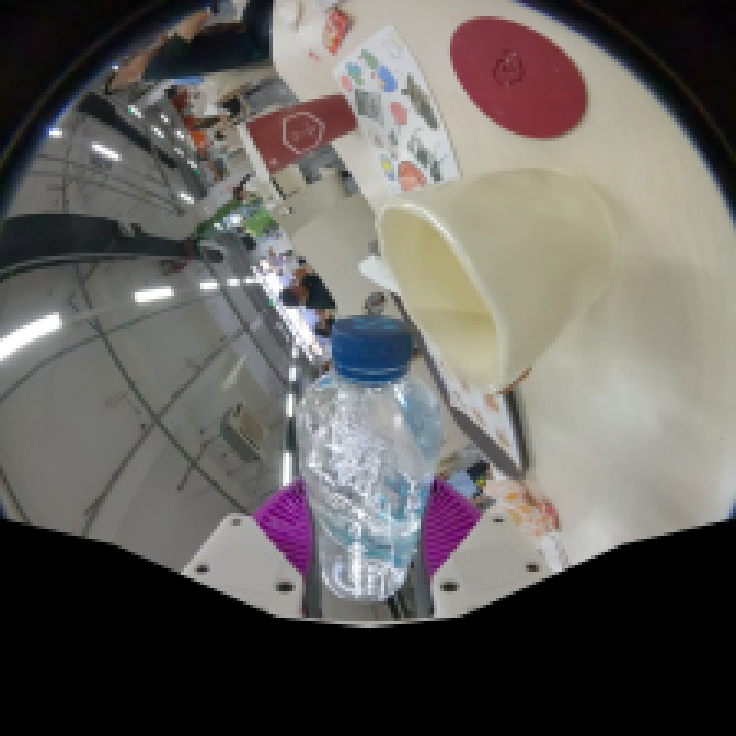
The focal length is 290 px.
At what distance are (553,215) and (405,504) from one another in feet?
0.39

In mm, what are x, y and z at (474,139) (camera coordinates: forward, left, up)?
(136, -71, 153)

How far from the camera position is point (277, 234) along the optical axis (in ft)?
6.87

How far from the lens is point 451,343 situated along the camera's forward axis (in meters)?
0.15

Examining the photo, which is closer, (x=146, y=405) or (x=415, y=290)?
(x=415, y=290)

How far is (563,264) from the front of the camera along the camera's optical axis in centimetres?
7.8

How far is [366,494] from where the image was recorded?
0.09 metres

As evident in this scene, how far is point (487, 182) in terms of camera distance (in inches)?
3.31

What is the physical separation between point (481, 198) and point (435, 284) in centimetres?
7.0

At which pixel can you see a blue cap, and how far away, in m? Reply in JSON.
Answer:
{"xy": [376, 340], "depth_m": 0.087}

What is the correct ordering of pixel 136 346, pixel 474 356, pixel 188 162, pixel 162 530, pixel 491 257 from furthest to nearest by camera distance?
pixel 188 162
pixel 136 346
pixel 162 530
pixel 474 356
pixel 491 257

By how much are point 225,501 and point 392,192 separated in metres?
4.75

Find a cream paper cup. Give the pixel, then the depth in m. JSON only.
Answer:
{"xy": [501, 271], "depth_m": 0.072}

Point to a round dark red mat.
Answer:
(514,67)

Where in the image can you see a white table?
(645, 277)

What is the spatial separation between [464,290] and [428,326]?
0.094ft

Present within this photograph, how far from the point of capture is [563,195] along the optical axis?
8.1cm

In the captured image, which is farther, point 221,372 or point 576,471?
point 221,372

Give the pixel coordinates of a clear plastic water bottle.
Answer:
[366,471]

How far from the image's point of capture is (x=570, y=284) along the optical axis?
0.08m

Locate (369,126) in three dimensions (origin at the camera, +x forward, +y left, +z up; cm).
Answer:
(22.9, 0.0, 26.2)

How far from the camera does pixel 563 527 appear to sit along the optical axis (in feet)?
1.08
